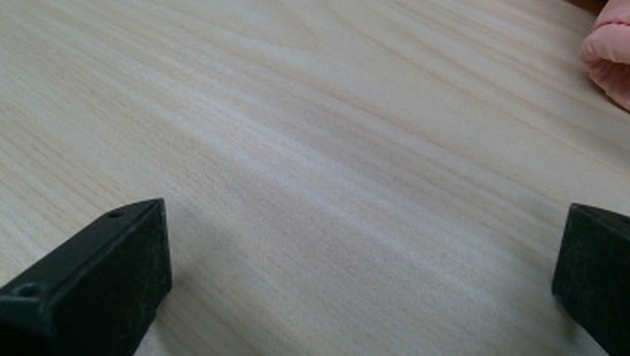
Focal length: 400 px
range to the spot at (427, 303) (centimeters) = 9.5
the spot at (470, 242) or the spot at (30, 117) farther away = spot at (30, 117)
Euclidean the spot at (30, 117)–the spot at (146, 246) (centimeters) = 8.0
the spot at (501, 273) range from camera (centimeters) = 9.8
depth to the spot at (459, 233) (centimeters) = 10.3
straight-line distance the spot at (427, 303) to the spot at (172, 82) (centimeters) = 9.9
farther item, the spot at (172, 82) vs the spot at (146, 246) = spot at (172, 82)
